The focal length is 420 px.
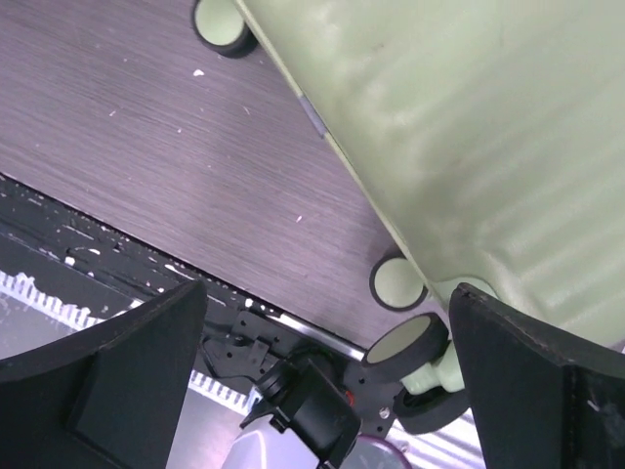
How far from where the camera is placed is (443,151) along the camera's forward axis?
186 millimetres

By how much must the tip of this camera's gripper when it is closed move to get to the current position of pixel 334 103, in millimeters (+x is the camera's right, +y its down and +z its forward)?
(6, -80, 44)

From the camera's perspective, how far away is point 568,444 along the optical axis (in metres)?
0.073

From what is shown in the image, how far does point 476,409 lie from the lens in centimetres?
12.1

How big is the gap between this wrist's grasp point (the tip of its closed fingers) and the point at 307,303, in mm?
311

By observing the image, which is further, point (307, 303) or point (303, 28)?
point (307, 303)

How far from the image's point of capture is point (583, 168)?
17.6cm

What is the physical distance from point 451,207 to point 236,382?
36.5 centimetres

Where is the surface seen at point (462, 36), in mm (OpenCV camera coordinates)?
(64, -84, 177)

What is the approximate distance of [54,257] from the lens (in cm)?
49.6

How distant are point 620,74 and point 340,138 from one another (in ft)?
0.399

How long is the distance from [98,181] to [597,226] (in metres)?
0.474

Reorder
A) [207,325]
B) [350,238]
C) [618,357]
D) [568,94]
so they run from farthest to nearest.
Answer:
[207,325], [350,238], [568,94], [618,357]

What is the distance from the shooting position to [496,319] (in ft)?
0.347

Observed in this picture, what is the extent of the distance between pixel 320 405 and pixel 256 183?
0.234 meters

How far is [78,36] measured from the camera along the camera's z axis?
466 millimetres

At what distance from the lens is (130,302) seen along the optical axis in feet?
1.591

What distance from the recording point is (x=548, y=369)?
8.0 cm

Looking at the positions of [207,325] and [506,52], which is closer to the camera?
[506,52]

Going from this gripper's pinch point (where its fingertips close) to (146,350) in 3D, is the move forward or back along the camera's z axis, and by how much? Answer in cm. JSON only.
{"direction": "back", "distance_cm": 4.3}

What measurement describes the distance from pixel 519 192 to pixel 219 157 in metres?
0.338

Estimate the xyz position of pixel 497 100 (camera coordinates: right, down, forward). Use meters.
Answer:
(0.080, -0.058, 0.177)

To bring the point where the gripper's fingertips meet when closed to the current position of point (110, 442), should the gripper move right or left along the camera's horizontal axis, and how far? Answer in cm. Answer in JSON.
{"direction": "left", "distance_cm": 4.6}

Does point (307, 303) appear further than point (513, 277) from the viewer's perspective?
Yes

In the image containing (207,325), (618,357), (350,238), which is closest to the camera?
(618,357)

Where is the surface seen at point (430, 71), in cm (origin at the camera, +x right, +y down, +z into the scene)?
(5.1, -7.0, 18.1)

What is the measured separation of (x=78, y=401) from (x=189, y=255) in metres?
0.403
